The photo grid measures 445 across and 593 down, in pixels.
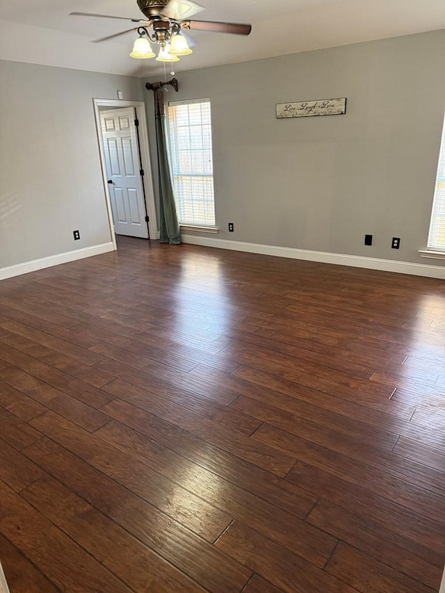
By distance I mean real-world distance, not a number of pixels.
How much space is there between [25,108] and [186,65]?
2.10m

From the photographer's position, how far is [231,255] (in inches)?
219

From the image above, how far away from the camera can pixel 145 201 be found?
650cm

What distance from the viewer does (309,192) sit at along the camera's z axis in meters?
4.88

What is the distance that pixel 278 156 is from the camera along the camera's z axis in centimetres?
499

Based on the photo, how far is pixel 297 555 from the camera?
1452 mm

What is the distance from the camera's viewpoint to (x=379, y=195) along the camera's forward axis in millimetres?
4422

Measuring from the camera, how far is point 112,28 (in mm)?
4234

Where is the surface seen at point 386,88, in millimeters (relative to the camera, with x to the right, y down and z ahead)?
(1690, -2137, 4102)

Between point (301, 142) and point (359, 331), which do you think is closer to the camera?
point (359, 331)

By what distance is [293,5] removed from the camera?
3.64 m

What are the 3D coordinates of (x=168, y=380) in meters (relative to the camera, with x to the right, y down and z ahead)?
(-0.35, 0.55, 2.59)

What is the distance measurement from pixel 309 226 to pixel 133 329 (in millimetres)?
2731

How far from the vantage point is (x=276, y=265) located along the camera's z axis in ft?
16.4

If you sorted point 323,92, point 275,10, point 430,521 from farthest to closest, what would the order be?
point 323,92 > point 275,10 > point 430,521

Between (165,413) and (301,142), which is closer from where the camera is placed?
(165,413)

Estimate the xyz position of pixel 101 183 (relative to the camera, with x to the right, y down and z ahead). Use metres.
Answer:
(-1.73, -1.63, 5.72)

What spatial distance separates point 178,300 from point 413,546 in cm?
287

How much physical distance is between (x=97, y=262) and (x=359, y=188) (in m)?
3.48

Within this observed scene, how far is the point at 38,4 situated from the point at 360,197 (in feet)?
12.0

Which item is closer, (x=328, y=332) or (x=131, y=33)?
(x=328, y=332)

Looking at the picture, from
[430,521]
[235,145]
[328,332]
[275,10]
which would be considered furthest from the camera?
[235,145]

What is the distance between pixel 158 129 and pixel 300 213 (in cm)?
252
